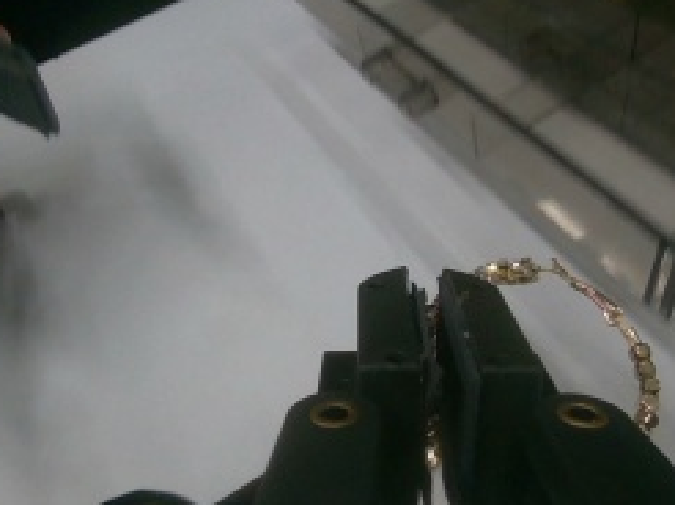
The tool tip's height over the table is eight centimetres.
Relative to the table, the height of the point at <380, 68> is five centimetres.
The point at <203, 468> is zero centimetres above the table.
